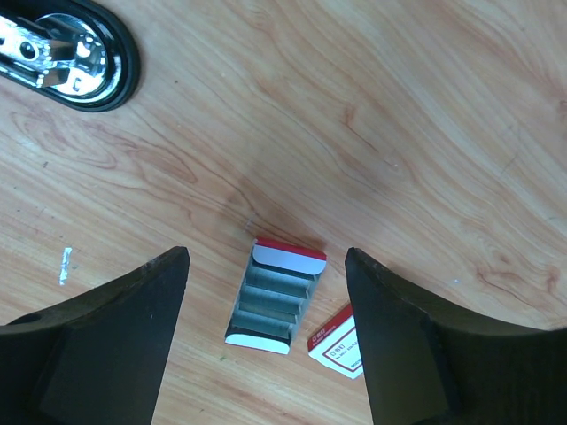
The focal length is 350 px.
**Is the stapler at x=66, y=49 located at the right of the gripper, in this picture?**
No

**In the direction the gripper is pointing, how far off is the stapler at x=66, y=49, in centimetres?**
4.7

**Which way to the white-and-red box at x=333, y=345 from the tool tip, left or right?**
right

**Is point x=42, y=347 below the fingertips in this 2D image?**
Yes

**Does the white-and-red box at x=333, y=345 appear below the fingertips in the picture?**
Yes

